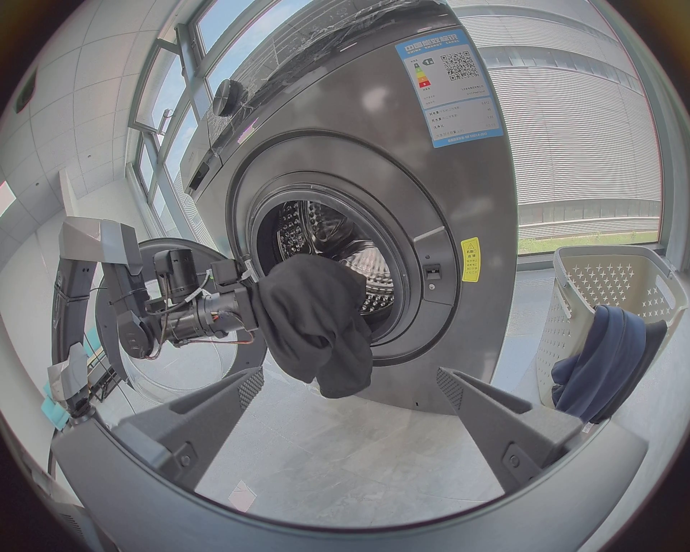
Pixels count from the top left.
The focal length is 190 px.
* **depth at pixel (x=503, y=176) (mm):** 125
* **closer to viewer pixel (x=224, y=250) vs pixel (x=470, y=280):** pixel (x=470, y=280)
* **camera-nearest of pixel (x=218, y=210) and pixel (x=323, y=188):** pixel (x=323, y=188)
